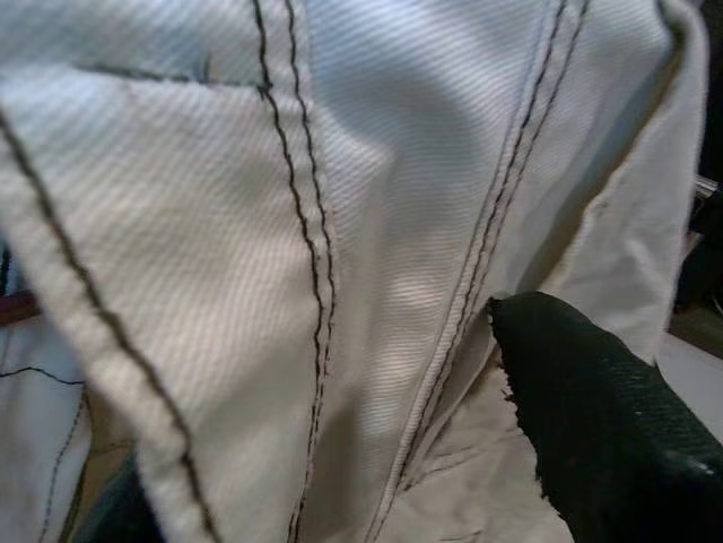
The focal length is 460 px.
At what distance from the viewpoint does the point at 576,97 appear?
0.264 ft

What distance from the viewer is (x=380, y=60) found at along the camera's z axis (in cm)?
6.0

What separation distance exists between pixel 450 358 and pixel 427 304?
0.060ft

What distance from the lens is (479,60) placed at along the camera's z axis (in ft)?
0.22

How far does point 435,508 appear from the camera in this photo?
0.14 m

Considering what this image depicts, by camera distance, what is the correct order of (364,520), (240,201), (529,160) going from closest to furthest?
(240,201)
(529,160)
(364,520)

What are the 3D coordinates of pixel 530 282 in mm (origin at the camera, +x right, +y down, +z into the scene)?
(39, 4, 105)

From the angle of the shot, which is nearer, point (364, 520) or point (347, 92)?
point (347, 92)

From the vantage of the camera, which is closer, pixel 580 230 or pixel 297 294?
pixel 297 294

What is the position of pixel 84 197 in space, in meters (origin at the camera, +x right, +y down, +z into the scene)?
(-0.032, -0.007, 0.051)

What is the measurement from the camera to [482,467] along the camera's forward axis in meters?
0.13

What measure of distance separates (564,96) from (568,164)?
0.01m

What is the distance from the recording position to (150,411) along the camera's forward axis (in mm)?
55

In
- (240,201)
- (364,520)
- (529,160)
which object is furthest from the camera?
(364,520)

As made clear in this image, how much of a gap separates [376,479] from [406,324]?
0.05 meters

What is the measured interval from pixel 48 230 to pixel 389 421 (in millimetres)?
80

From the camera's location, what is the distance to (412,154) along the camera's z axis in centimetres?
6.9

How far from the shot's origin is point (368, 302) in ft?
0.26

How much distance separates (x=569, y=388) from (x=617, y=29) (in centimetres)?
6.0

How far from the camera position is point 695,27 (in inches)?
3.24

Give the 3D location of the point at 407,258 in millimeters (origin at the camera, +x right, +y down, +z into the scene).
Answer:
(8, -1, 79)
